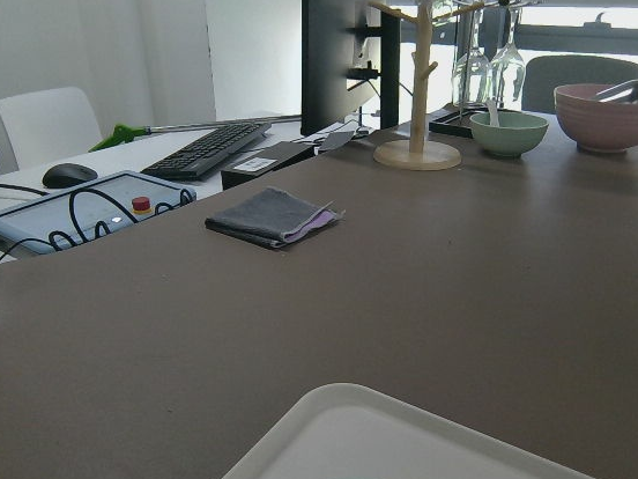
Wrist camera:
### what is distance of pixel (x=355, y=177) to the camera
83.6 centimeters

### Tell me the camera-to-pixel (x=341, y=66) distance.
104.4 centimeters

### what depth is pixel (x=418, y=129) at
89.9 centimeters

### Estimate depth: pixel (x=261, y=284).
54.0 centimeters

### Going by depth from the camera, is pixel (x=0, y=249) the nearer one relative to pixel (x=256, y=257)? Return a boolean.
false

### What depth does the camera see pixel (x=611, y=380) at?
39.6 centimeters

